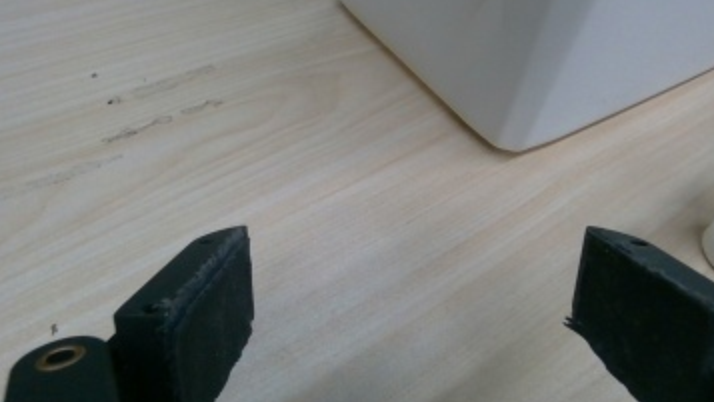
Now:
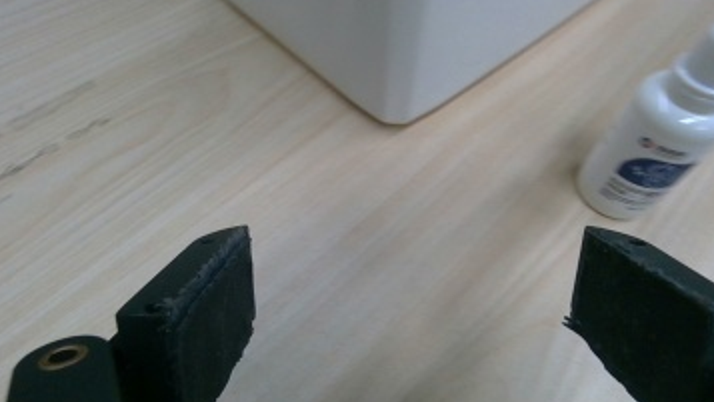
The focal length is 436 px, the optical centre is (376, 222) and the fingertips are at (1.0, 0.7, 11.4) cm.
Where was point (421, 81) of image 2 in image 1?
[548, 107]
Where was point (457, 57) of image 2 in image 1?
[589, 89]
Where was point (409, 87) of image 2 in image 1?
[535, 111]
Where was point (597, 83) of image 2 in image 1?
out of view
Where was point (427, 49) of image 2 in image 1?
[567, 73]
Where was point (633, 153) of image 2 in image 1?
out of view
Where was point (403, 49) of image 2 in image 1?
[543, 69]
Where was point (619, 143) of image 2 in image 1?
out of view
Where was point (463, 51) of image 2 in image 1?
[596, 84]
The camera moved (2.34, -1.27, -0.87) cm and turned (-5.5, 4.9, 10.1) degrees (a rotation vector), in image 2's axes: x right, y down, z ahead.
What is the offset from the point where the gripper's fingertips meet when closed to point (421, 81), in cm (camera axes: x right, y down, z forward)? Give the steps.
Same point in image 1: (548, 107)
Lens distortion: small
Corrected for the turn = (548, 107) rotated by (5.5, -4.9, -10.1) degrees = (485, 39)
Disparity in x = 485 - 421 = 64 px
Pixels from centre = 485 - 376 = 109 px
Depth = (focal length · move right - pixels from centre · move ahead) / disparity = (436 · 2.34 - 109 · (-0.87)) / 64 = (1020.24 - (-94.83)) / 64 = 1115.07 / 64 = 17.4 cm
Right of the camera = (x - centre x) · depth / focal length = (421 - 376) · 17.4 / 436 = 1.8 cm
Down from the camera = (y - centre y) · depth / focal length = (81 - 222) · 17.4 / 436 = -5.6 cm
Offset = (right, down, depth) - fingertips = (1.8, -5.6, 17.4) - (1.0, 0.7, 11.4) = (0.8, -6.3, 6.0) cm
Between the fingers? no
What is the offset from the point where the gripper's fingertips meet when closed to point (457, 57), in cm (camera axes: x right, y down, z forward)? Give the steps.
Same point in image 1: (589, 89)
Lens distortion: small
Corrected for the turn = (589, 89) rotated by (5.5, -4.9, -10.1) degrees = (522, 15)
Disparity in x = 522 - 457 = 65 px
Pixels from centre = 522 - 376 = 146 px
Depth = (focal length · move right - pixels from centre · move ahead) / disparity = (436 · 2.34 - 146 · (-0.87)) / 65 = (1020.24 - (-127.02)) / 65 = 1147.26 / 65 = 17.7 cm
Right of the camera = (x - centre x) · depth / focal length = (457 - 376) · 17.7 / 436 = 3.3 cm
Down from the camera = (y - centre y) · depth / focal length = (57 - 222) · 17.7 / 436 = -6.7 cm
Offset = (right, down, depth) - fingertips = (3.3, -6.7, 17.7) - (1.0, 0.7, 11.4) = (2.3, -7.4, 6.3) cm
Between the fingers? no
